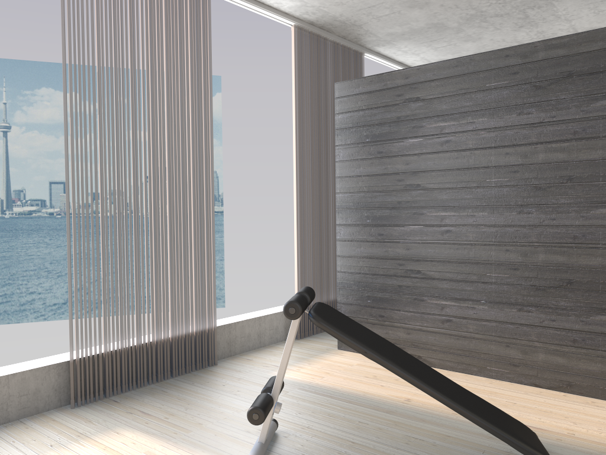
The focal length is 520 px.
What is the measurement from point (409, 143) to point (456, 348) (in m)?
1.48

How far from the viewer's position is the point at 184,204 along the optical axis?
362 centimetres

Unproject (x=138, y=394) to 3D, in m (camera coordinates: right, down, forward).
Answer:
(-1.02, 1.03, 3.24)

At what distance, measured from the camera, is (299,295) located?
7.55 ft

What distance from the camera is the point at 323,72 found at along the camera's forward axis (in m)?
4.83

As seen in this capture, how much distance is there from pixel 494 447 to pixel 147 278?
2.24 m

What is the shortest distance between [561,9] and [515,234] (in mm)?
2258

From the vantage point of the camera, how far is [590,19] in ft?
15.1

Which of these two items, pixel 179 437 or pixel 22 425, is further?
pixel 22 425

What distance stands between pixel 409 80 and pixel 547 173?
118 centimetres

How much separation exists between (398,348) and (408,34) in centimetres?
346

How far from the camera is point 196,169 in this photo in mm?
3707

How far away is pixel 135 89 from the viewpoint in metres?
3.33

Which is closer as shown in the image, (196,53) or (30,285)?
(196,53)

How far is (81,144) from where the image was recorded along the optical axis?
10.0 feet

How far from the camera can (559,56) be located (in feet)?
10.3

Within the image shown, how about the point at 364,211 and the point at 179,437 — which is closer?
the point at 179,437

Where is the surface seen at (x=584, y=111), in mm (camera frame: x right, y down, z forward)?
(1647, -679, 3065)

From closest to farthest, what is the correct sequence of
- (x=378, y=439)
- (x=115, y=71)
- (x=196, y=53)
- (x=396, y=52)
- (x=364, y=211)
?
(x=378, y=439) → (x=115, y=71) → (x=196, y=53) → (x=364, y=211) → (x=396, y=52)

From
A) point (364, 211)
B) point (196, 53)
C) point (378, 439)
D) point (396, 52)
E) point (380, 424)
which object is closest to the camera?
point (378, 439)

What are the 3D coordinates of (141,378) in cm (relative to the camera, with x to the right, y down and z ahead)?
(-104, 97, 338)

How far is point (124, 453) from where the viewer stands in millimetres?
2449

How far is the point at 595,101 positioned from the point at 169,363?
10.2 feet
